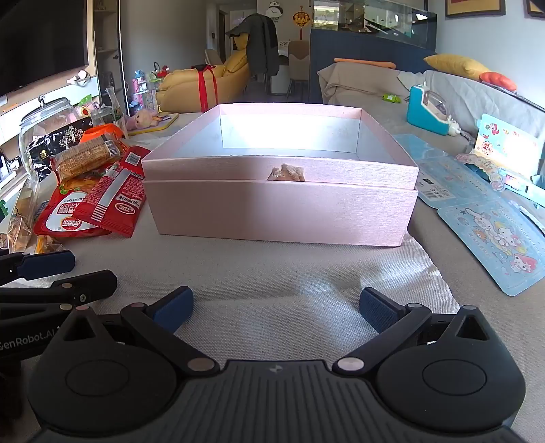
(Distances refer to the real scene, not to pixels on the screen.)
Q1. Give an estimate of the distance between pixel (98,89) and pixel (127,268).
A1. 103.3 in

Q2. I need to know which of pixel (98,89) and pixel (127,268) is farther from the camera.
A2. Pixel (98,89)

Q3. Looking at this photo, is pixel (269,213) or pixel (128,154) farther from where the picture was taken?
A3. Pixel (128,154)

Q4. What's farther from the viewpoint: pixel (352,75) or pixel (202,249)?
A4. Pixel (352,75)

